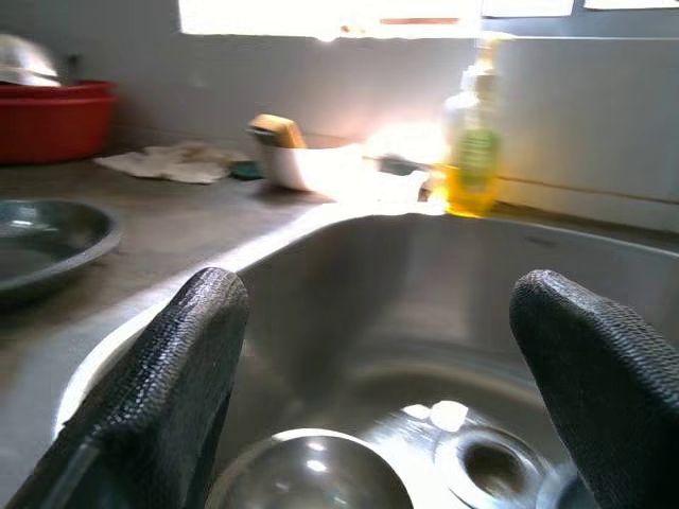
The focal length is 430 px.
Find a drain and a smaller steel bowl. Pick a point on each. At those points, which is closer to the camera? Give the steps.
Drain: pixel (486, 466), depth ≈ 42.4 cm
Smaller steel bowl: pixel (319, 469), depth ≈ 33.2 cm
Depths: 33.2 < 42.4
Answer: smaller steel bowl
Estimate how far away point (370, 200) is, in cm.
51.3
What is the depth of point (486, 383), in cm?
49.8
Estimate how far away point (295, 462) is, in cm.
33.5
